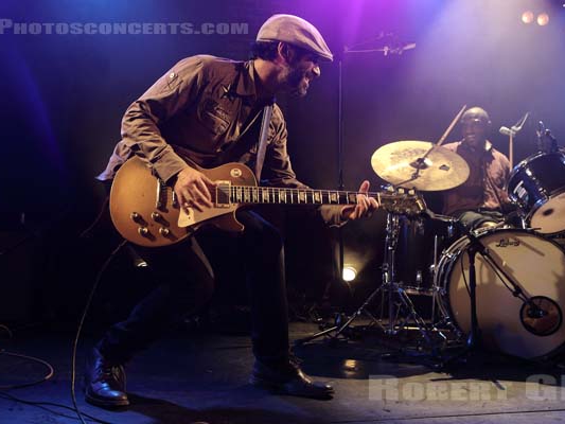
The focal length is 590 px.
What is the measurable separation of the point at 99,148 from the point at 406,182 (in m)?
3.36

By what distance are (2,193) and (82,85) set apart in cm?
141

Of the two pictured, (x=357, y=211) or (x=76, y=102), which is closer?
(x=357, y=211)

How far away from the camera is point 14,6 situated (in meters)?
6.39

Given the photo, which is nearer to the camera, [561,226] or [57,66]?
[561,226]

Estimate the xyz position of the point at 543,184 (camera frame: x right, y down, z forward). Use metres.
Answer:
(2.02, -0.21, 4.52)

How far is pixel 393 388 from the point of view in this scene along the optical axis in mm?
3476

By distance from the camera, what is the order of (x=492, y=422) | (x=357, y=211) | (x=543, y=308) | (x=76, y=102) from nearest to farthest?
(x=492, y=422), (x=357, y=211), (x=543, y=308), (x=76, y=102)

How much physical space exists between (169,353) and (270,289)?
147 cm

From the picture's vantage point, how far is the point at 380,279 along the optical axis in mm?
6899

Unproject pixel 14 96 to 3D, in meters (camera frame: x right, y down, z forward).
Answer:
(-2.83, -1.21, 6.27)

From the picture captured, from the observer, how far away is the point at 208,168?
10.7ft

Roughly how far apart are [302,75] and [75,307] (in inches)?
150

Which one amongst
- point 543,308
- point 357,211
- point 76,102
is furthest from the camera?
point 76,102

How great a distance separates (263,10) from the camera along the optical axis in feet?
21.8

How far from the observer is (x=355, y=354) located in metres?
4.57

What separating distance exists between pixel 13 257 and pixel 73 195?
3.17 feet

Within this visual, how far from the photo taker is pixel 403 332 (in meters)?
5.30

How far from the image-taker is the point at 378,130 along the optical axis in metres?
7.05

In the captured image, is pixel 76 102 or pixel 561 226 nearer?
pixel 561 226

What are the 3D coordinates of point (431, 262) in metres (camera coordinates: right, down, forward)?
(1.62, 0.55, 6.37)

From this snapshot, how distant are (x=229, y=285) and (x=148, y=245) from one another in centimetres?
339

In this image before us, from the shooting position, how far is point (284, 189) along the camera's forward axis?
3.17m
